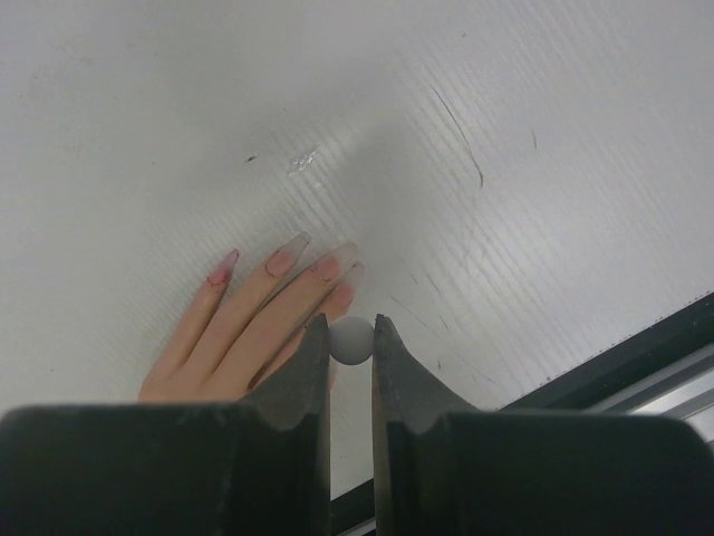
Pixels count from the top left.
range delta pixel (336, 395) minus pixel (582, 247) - 33 millimeters.
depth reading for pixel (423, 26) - 182 millimeters.
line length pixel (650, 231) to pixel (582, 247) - 31 millimeters.
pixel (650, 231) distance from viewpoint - 200 millimeters.
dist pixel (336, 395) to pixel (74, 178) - 173 millimeters.
